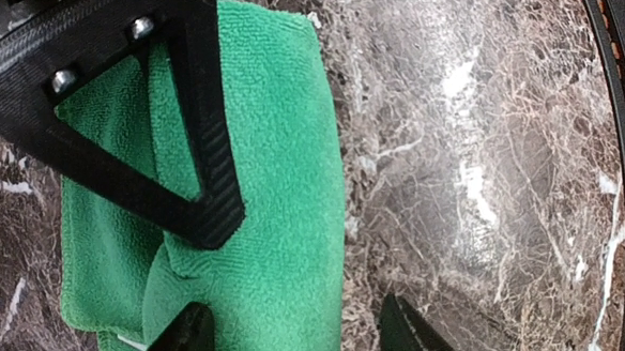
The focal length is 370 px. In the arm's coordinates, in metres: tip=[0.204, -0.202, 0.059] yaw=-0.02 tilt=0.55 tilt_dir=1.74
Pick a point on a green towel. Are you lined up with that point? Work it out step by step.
Green towel: at (270, 287)
Spot straight below the gripper: (299, 311)
Error right in the picture ≈ -0.007 m
Error up in the picture ≈ 0.008 m
Picture right, in the arm's axes = (cos(yaw), sin(yaw)) = (cos(-0.02), sin(-0.02)) = (1.000, -0.020)
Picture up, in the arm's axes = (-sin(yaw), cos(yaw)) = (0.020, 1.000)
Move = error right · picture right + error up · picture up = -0.007 · (1.000, -0.020) + 0.008 · (0.020, 1.000) = (-0.007, 0.008) m
Goal = tip + move = (0.204, -0.202) + (-0.007, 0.008) = (0.197, -0.194) m
Distance to move = √((-0.007)² + 0.008²) = 0.011 m
Lined up (within 0.02 m)? 0.011 < 0.02, so yes
